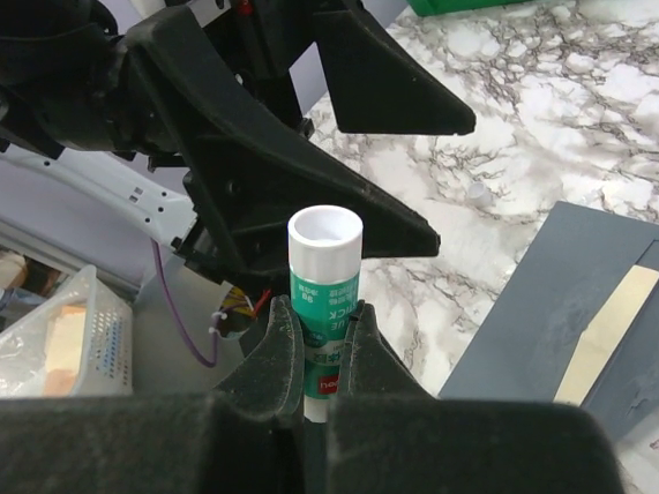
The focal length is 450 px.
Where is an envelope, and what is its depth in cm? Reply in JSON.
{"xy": [546, 319], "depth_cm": 38.8}
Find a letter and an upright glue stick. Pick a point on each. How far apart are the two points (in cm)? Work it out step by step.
Letter: at (608, 334), depth ≈ 35.3 cm
Upright glue stick: at (323, 284), depth ≈ 11.5 cm
Offset in the image plane ≈ 21.6 cm
Depth offset = 35.3 - 11.5 = 23.8 cm
Distance = √(offset in the image plane² + depth offset²) = √(21.6² + 23.8²) = 32.1 cm
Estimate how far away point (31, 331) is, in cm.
78.7
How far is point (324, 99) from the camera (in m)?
0.790
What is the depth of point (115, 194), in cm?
48.2
